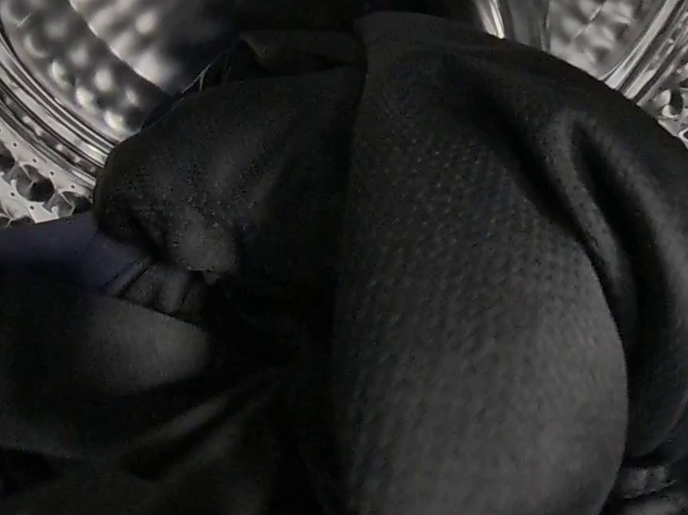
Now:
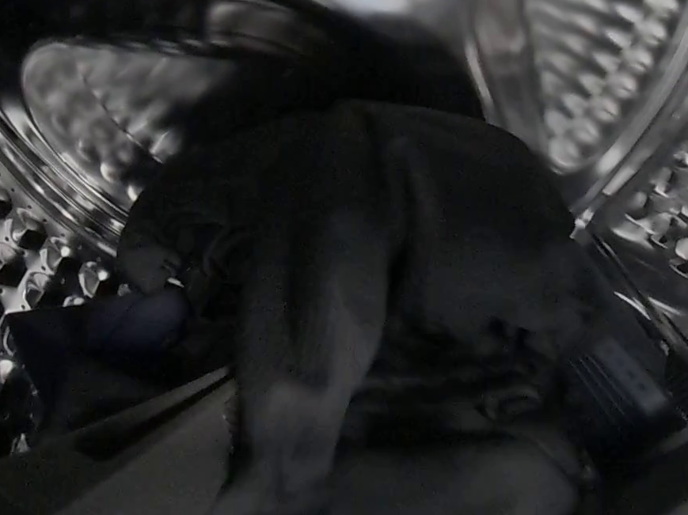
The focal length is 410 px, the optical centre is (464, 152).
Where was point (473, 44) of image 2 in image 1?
out of view
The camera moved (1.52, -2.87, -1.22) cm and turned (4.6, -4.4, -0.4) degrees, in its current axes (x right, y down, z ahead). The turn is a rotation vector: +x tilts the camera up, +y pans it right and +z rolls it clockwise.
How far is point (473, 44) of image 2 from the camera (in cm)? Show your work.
Match in image 1: out of view, so can't triangulate
Depth ≈ 20.2 cm
